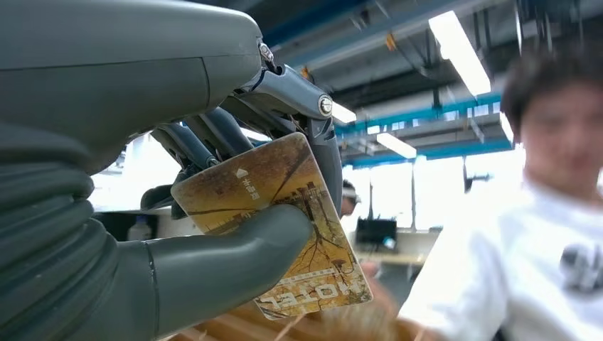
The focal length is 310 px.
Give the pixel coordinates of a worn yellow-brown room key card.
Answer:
(328, 245)

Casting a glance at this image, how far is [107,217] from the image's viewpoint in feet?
3.007
